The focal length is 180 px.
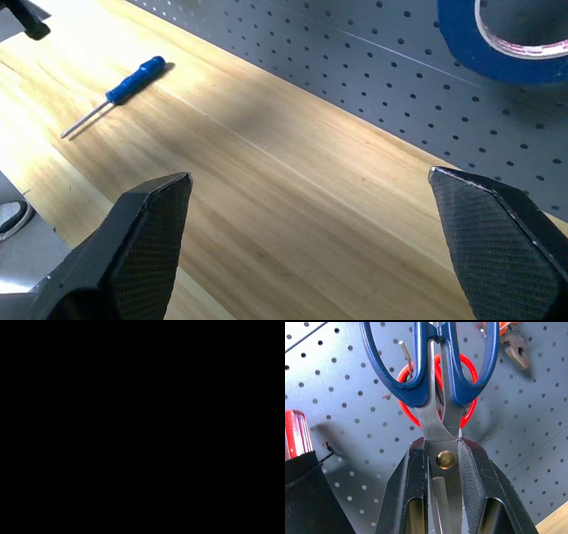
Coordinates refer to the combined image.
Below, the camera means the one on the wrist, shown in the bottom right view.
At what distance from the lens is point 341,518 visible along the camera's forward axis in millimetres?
179

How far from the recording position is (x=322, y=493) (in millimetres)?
171

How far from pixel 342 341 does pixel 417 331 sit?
7.03 inches

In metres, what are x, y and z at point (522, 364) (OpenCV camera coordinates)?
(0.120, -0.081, 0.215)

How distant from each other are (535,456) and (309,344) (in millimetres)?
354

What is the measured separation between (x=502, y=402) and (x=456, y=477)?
18.7cm

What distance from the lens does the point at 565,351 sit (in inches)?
9.75

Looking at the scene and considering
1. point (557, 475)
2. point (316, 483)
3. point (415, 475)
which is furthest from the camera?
point (557, 475)

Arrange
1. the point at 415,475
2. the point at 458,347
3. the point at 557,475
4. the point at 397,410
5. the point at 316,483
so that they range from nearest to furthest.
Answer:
the point at 415,475 → the point at 458,347 → the point at 316,483 → the point at 397,410 → the point at 557,475

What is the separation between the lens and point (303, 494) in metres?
0.157

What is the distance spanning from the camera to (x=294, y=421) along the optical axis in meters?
0.186

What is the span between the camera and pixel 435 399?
90 millimetres

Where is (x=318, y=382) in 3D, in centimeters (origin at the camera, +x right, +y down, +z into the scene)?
(-13.8, -5.9, 22.3)

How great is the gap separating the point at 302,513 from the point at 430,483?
13.3 centimetres

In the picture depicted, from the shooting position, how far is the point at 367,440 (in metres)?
0.238

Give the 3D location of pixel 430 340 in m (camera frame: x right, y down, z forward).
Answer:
(0.002, -0.046, 0.089)

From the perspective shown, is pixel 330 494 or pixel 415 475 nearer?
pixel 415 475

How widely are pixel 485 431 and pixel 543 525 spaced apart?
6.58 inches

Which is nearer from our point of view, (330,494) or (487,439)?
(330,494)

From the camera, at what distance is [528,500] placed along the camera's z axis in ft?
0.913

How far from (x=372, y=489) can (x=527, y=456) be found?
0.782 feet

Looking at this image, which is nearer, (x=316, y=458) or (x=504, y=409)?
(x=316, y=458)

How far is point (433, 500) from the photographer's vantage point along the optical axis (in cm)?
10.1
